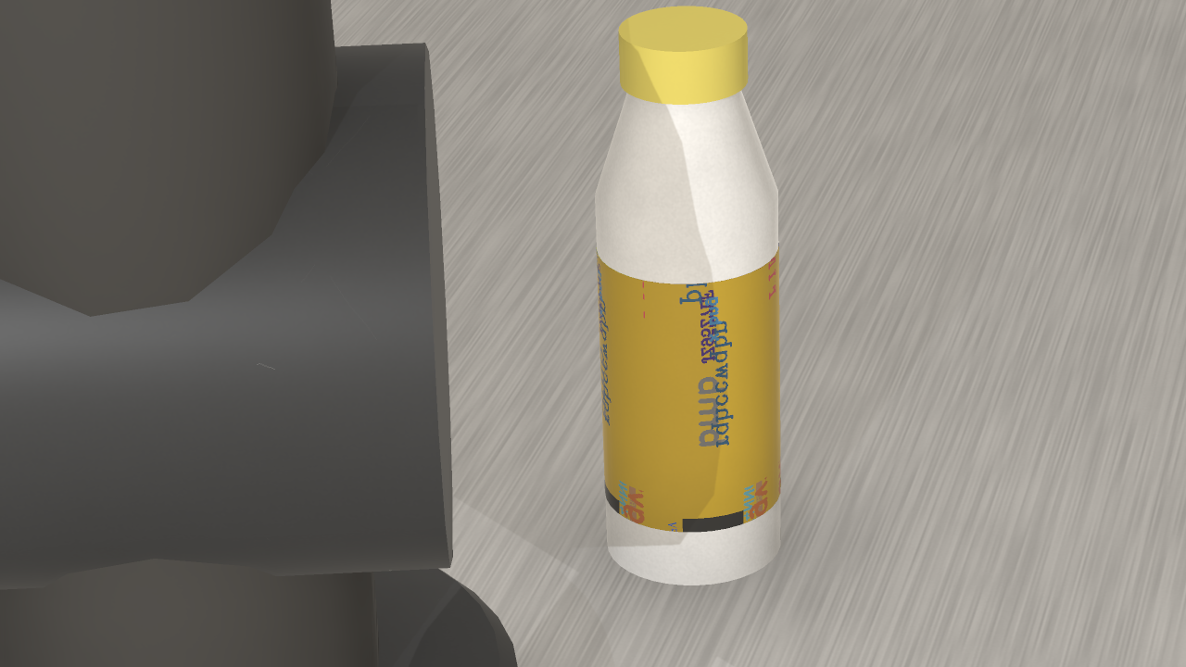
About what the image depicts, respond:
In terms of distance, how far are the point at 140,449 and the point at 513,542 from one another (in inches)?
8.45

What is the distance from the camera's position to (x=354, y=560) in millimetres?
638

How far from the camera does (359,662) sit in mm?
675

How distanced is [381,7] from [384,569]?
0.55 meters

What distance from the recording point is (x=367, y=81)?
626 millimetres

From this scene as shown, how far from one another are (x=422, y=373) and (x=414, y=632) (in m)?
0.12

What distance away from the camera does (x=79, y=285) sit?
0.60 meters

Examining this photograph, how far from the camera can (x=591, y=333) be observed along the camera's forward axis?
3.004ft

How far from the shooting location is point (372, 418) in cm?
60.7

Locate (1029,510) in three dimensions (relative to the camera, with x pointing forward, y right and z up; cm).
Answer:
(81.5, 11.1, -4.5)

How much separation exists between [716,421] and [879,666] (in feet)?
0.23

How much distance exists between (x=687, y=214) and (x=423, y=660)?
0.410ft

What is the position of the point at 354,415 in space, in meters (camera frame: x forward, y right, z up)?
(0.606, -0.045, -0.015)

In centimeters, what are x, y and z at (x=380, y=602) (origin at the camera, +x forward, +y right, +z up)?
(71.6, -4.7, -6.0)

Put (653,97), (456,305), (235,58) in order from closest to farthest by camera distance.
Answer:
(235,58) → (653,97) → (456,305)

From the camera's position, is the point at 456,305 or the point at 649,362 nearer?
the point at 649,362

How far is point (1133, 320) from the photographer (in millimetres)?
911

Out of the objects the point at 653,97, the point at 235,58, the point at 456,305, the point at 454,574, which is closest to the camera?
the point at 235,58

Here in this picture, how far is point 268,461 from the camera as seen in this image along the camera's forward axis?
61.1 centimetres

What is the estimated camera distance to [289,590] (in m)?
0.65

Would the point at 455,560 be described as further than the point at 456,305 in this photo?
No

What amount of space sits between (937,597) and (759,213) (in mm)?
106

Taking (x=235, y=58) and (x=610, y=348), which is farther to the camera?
(x=610, y=348)
